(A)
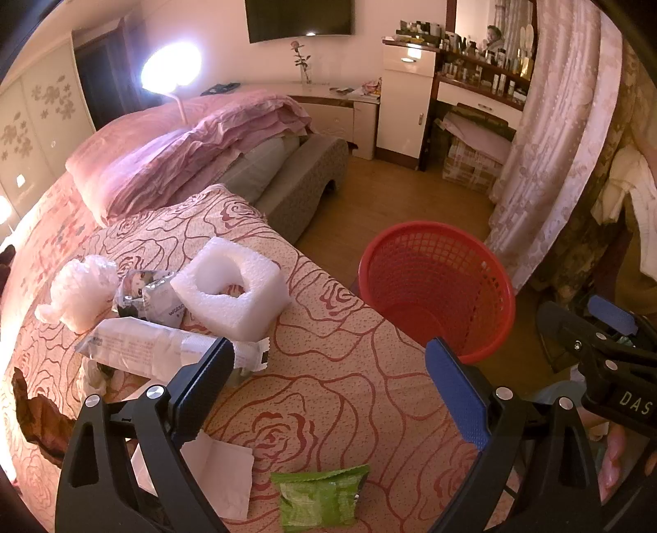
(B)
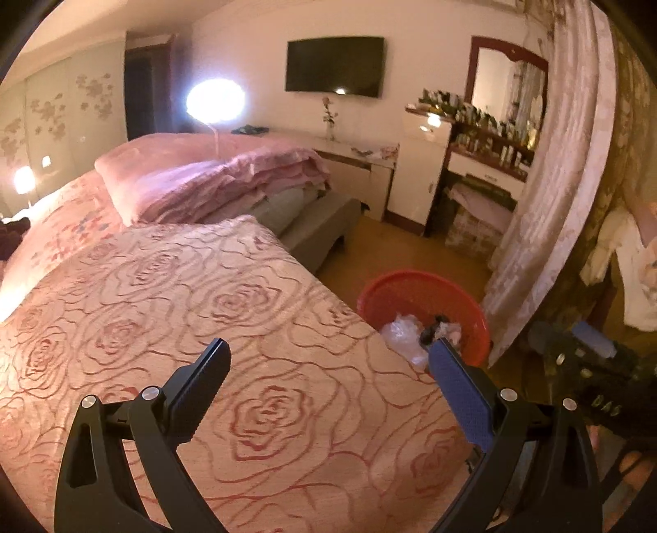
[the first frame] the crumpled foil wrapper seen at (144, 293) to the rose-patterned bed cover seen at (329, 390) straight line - 0.172 m
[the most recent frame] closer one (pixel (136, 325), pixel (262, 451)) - pixel (262, 451)
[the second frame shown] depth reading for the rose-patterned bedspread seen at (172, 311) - 0.244 m
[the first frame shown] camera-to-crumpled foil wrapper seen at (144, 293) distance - 0.176 m
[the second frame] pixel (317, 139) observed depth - 1.901 m
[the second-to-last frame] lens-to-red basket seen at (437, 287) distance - 0.393 m
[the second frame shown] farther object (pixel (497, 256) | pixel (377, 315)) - pixel (497, 256)
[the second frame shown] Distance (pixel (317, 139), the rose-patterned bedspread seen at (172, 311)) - 2.022 m
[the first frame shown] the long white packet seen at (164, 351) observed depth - 0.133 m
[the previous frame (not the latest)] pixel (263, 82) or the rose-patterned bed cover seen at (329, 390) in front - the rose-patterned bed cover seen at (329, 390)
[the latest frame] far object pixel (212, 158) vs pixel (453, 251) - pixel (453, 251)
